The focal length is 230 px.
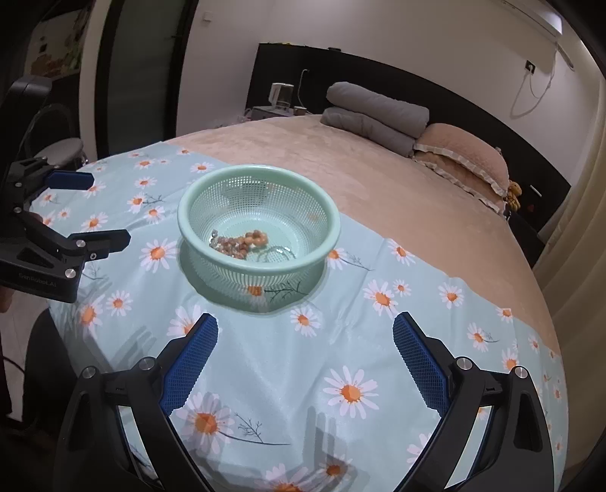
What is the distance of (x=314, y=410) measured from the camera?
191 millimetres

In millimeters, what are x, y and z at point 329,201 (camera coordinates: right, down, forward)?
(39, -72, 326)

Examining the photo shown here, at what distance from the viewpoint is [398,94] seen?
1.309 m

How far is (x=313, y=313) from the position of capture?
280 mm

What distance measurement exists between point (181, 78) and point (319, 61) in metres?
1.107

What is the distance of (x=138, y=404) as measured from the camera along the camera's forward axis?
0.047 metres

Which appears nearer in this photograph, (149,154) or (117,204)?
(117,204)

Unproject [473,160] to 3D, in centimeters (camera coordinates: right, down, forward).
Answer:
(99.9, -53.4, 100.1)

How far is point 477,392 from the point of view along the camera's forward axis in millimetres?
49

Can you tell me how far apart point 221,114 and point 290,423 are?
231.7cm

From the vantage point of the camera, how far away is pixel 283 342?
242mm

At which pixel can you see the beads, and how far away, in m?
[246,242], 0.318 m

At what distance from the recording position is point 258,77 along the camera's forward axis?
1.761 m

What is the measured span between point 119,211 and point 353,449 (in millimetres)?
489

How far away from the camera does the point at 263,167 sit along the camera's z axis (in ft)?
1.150

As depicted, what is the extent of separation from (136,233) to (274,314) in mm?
247

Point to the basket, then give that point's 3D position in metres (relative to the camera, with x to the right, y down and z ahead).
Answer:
(322,248), at (0.023, -0.004, 0.258)

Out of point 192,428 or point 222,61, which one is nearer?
point 192,428
